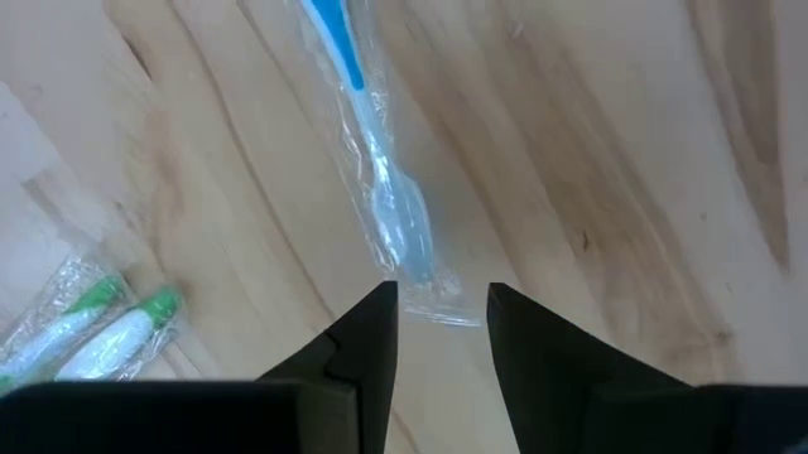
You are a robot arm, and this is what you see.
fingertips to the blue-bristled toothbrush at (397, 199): left 13 mm, up 21 mm, forward 22 mm
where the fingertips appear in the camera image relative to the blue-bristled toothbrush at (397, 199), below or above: below
